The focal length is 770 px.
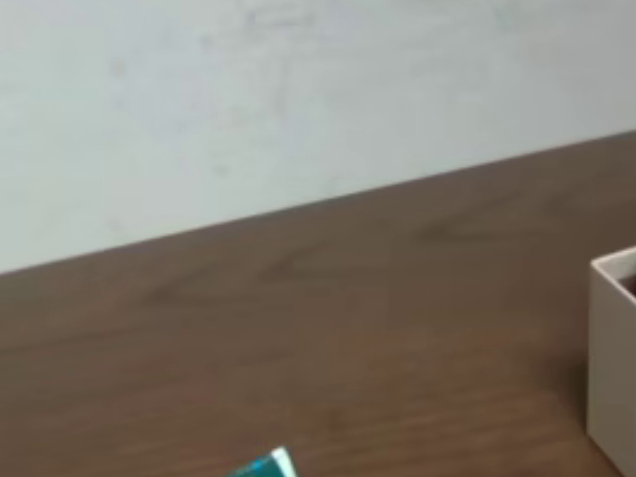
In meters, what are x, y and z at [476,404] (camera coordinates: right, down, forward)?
(0.079, 0.084, 0.377)

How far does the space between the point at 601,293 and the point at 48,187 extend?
436 mm

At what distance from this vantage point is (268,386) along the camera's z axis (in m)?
0.422

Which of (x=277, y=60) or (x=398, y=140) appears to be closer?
(x=277, y=60)

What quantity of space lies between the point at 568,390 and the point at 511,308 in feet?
0.273

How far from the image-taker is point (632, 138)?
64.4 centimetres

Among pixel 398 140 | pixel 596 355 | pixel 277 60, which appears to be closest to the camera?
pixel 596 355

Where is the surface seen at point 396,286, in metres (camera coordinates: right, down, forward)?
(0.051, 0.032, 0.494)

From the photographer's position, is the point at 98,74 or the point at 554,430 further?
the point at 98,74

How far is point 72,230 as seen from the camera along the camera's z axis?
61.0 centimetres

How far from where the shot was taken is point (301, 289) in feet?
1.679

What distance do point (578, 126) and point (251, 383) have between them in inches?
15.03

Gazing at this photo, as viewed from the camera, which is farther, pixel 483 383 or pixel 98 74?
pixel 98 74

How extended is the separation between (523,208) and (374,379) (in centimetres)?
21.7

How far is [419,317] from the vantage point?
458 millimetres

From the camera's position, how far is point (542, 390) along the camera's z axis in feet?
1.240

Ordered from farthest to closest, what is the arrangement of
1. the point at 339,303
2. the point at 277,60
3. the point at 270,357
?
the point at 277,60 > the point at 339,303 > the point at 270,357

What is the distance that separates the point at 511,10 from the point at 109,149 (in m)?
0.323

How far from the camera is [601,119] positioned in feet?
2.133

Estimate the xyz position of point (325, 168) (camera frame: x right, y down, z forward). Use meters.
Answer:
(0.006, -0.055, 0.625)

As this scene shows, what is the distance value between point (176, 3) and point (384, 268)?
0.236 m

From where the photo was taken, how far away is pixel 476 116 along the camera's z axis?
24.77 inches

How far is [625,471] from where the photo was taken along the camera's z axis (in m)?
0.312
